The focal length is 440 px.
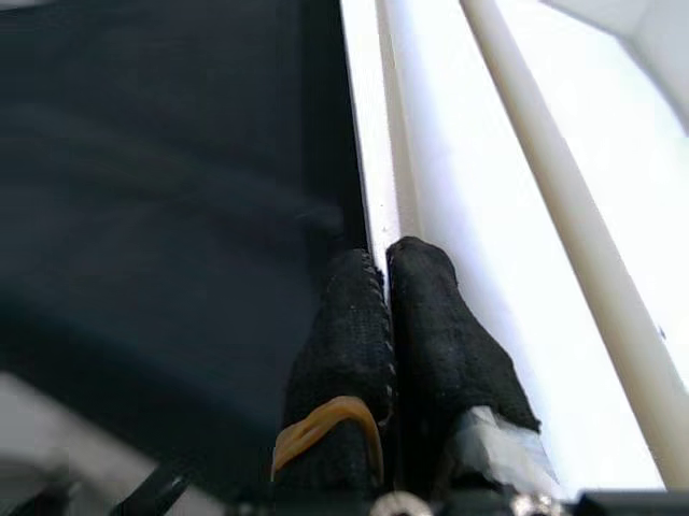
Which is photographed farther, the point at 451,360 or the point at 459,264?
the point at 459,264

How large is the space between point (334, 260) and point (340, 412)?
0.04 metres

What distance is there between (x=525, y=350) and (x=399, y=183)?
49mm

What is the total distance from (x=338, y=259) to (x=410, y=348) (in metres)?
0.03

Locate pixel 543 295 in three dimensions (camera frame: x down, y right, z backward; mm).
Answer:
(9, 42, -92)

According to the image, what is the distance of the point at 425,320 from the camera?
6.5cm

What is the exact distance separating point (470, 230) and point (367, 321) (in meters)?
0.05

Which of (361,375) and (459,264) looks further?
(459,264)

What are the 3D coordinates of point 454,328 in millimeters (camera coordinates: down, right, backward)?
(11, 16, -63)

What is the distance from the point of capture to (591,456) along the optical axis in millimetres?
76

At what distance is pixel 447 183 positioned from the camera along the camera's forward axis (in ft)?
0.36

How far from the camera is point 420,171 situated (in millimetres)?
114

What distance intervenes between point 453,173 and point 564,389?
0.06 meters

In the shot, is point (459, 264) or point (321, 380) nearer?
point (321, 380)

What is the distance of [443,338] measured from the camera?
0.202 ft

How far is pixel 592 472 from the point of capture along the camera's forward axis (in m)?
0.07

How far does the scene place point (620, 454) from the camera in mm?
78

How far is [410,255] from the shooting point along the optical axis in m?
0.08

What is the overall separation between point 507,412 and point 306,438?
2.6cm

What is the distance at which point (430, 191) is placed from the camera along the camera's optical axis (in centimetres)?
11.0

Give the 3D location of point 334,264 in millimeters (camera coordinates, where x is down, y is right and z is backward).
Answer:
(3, -2, -83)
